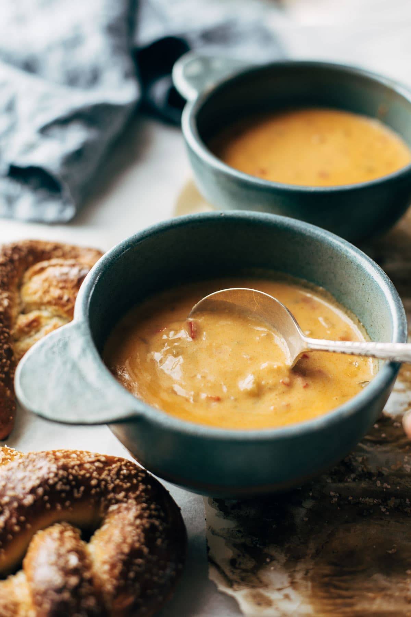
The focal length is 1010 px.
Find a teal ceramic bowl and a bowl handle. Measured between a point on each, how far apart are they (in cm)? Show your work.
Teal ceramic bowl: at (188, 444), depth ≈ 38.5 cm
Bowl handle: at (71, 380), depth ≈ 39.3 cm
Offset in the image plane ≈ 5.1 cm
Depth offset = 39.3 - 38.5 = 0.8 cm
Total distance = √(offset in the image plane² + depth offset²) = √(5.1² + 0.8²) = 5.2 cm
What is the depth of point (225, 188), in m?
0.543
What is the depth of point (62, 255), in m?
0.553
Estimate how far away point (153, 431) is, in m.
0.388
